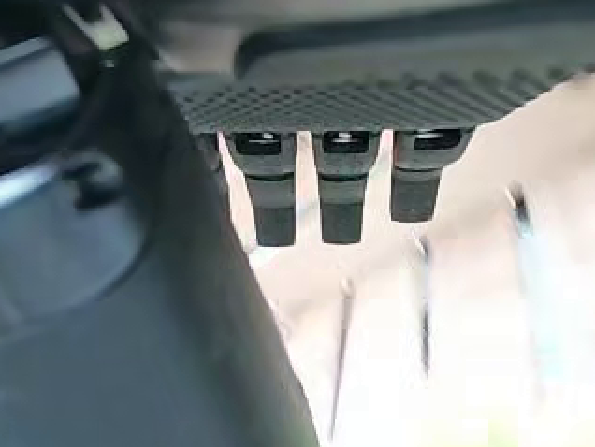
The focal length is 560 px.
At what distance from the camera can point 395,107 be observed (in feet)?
0.284

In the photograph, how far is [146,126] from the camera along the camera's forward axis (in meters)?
0.057

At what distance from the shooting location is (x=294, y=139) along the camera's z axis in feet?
0.480

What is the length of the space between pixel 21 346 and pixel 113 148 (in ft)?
0.070

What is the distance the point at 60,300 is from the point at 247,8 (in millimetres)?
33

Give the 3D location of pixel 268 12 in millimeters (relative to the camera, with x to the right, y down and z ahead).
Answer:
(-3, -20, 55)

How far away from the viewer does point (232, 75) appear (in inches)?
2.52

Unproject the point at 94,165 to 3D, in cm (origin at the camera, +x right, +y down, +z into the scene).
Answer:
(-1.9, -0.5, 5.3)

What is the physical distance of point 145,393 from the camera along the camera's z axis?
5.8 cm

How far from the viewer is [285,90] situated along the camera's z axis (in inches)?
3.08

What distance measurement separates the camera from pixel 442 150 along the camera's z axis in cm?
13.9

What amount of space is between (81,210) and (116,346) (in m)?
0.014

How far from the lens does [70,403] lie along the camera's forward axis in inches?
2.21

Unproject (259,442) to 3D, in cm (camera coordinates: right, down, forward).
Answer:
(-0.5, 2.7, 6.6)

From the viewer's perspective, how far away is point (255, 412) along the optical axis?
0.067 meters

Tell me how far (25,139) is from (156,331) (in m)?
0.023
